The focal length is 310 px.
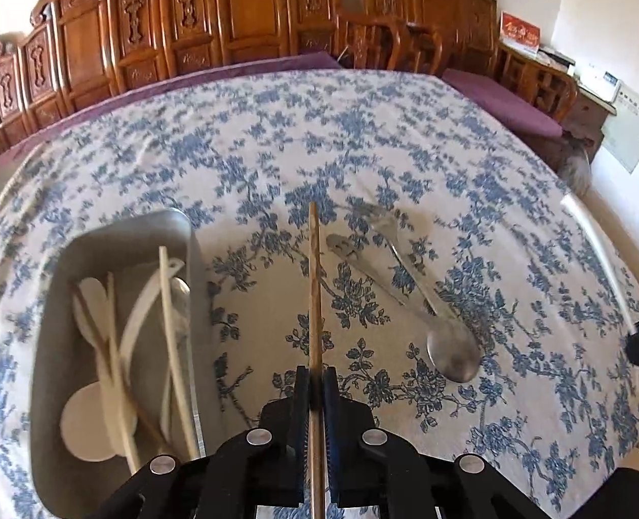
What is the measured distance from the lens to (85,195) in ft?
1.047

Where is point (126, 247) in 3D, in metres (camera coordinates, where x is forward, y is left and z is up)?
(0.224, 0.159, 0.014)

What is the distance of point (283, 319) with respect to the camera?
8.62 inches

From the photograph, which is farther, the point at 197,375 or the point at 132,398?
the point at 132,398

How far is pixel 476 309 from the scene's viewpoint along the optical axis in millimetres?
230

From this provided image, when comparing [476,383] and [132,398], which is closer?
[132,398]

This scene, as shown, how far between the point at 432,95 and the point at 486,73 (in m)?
1.092

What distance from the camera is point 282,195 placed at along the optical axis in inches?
12.02

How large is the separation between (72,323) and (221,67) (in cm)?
113.9

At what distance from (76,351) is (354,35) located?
115.5 cm

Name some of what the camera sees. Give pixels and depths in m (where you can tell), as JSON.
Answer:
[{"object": "blue floral cloth", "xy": [418, 146], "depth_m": 0.390}, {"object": "brown wooden chopstick", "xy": [315, 283]}, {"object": "metal spoon", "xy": [451, 352], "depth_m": 0.202}, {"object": "metal fork", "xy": [388, 237], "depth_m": 0.275}, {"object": "grey metal tray", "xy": [135, 230], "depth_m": 0.216}]

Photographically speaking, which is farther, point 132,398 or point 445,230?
point 445,230

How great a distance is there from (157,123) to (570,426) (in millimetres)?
654

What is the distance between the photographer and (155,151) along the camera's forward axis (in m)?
0.375

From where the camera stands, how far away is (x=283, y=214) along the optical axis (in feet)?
0.947

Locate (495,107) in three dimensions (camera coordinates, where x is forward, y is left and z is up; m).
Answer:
(0.816, -0.570, 0.517)

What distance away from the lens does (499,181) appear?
35.6 centimetres

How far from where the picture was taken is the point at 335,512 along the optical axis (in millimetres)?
136
